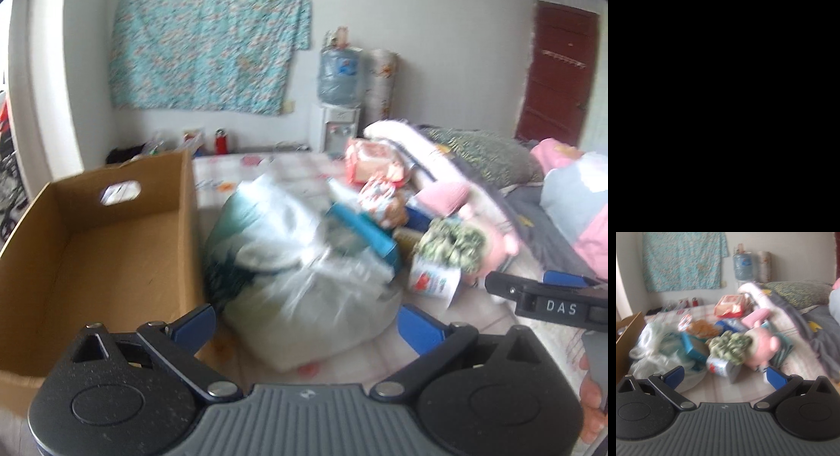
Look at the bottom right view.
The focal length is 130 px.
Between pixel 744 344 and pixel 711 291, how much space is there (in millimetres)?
1860

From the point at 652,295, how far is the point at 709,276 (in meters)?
1.005

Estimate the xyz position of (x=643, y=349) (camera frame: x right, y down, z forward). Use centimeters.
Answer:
(-21.6, 1.7, 27.9)

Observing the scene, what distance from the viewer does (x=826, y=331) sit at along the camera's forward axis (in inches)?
12.78

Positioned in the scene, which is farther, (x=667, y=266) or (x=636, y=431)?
(x=667, y=266)

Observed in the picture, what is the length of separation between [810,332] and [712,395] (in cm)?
32.2

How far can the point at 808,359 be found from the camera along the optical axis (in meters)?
0.265

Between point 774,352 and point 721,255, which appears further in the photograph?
point 721,255

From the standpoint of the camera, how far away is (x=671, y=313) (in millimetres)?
712

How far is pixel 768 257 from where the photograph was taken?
146.1 cm

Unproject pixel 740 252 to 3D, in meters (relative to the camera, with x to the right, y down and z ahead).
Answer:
(0.181, -1.237, 1.427)

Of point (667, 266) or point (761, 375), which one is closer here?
point (761, 375)

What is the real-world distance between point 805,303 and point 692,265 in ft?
5.821

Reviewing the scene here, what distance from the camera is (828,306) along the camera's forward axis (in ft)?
1.416

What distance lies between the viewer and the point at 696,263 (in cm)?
161.8

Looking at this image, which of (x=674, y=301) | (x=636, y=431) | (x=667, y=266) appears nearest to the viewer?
(x=636, y=431)

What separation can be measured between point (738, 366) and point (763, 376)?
2.67 inches

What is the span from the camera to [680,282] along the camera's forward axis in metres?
1.752

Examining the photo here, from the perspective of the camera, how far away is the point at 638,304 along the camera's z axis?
1.509 meters

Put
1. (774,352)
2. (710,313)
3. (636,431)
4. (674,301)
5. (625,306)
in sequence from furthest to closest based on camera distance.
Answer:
(674,301)
(625,306)
(710,313)
(774,352)
(636,431)

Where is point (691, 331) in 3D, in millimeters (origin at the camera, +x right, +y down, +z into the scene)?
(-93, -30, 316)

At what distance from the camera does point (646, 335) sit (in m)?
0.304

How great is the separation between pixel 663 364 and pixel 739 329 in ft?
0.839
